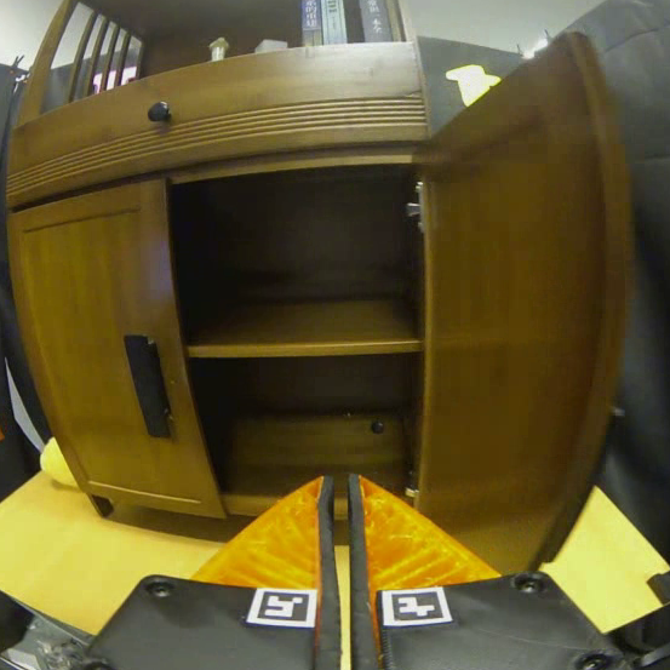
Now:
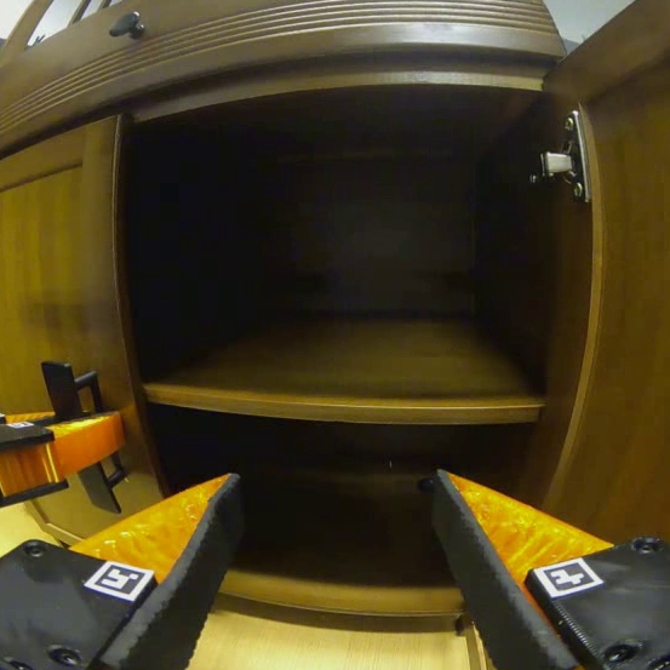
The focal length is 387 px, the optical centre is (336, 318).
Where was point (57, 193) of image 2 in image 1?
[121, 228]
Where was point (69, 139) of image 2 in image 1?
[125, 192]
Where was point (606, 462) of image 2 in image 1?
[446, 363]
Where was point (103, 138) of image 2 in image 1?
[154, 194]
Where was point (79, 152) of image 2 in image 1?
[136, 202]
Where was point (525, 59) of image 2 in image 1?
[404, 144]
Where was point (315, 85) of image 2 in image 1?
[283, 167]
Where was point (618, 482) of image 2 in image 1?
[451, 372]
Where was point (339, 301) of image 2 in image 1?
[300, 288]
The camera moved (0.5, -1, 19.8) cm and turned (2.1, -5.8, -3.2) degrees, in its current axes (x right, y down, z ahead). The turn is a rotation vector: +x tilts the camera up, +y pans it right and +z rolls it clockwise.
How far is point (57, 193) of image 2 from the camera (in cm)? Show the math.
Match in image 1: (121, 228)
Lens distortion: too large to triangulate
Depth by eye ≈ 21.8 cm
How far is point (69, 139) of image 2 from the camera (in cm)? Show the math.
Match in image 1: (125, 192)
Lens distortion: too large to triangulate
Depth by eye ≈ 20.7 cm
